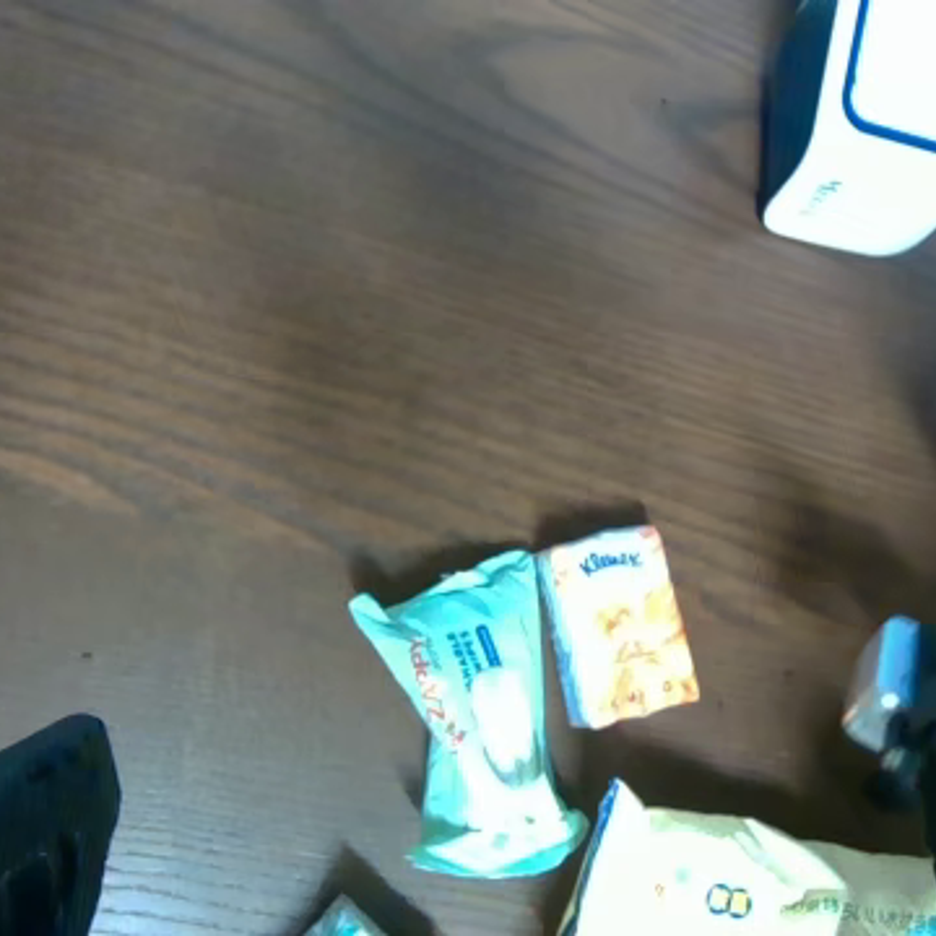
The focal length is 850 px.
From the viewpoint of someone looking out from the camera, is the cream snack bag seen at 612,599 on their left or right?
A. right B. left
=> A
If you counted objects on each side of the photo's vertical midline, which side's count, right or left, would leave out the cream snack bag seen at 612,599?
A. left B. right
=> A
